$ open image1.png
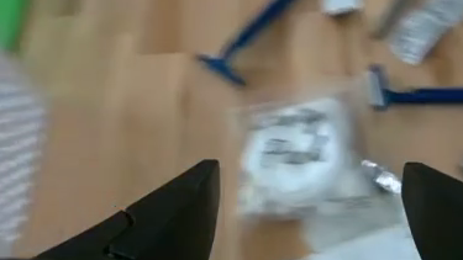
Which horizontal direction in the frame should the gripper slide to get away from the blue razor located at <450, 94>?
left
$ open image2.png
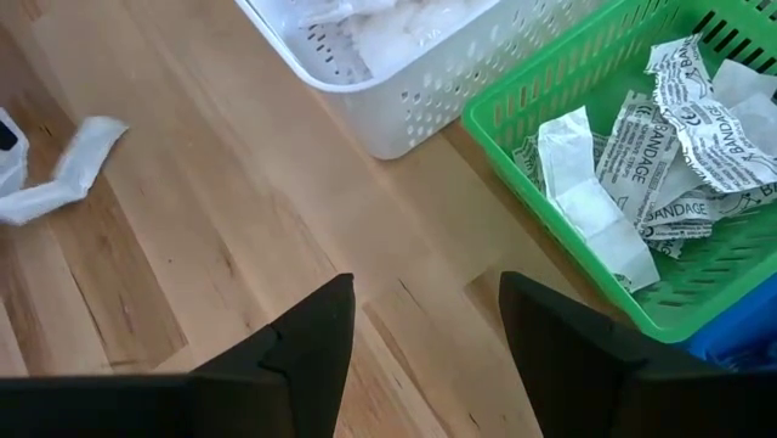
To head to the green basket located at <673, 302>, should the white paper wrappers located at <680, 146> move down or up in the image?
down
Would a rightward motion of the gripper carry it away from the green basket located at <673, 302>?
no
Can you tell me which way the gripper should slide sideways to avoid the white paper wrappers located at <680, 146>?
left
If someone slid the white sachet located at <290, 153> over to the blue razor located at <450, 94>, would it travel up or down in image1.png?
up
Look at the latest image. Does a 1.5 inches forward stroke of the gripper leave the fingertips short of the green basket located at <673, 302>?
no
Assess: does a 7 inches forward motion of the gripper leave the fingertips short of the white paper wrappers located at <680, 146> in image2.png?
no
